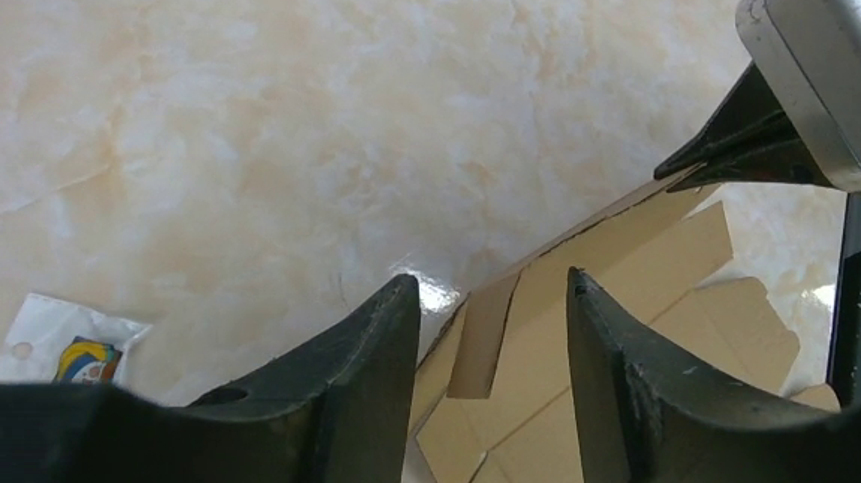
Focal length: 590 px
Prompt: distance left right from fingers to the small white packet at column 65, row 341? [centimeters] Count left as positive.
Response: +19.3

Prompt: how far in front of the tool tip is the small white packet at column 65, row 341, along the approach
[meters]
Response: 0.040

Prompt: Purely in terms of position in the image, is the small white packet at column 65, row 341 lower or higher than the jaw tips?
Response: lower

